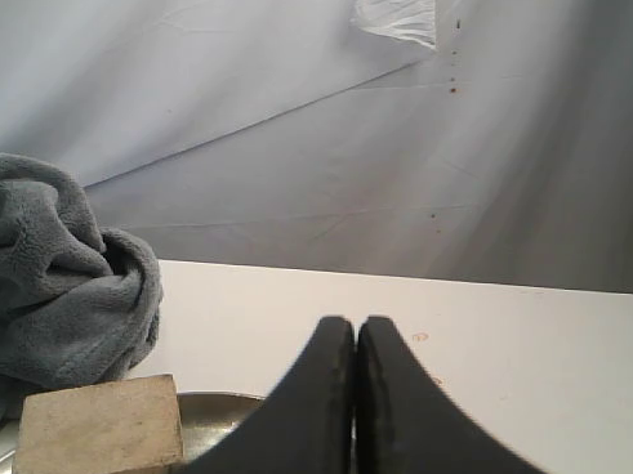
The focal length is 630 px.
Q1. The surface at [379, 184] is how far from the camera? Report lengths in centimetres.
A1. About 124.6 cm

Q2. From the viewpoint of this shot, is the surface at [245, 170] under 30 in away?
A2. No

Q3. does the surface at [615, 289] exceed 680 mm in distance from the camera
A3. Yes

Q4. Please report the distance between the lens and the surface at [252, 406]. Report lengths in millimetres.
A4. About 473 mm

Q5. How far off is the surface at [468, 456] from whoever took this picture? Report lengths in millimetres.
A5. About 70 mm

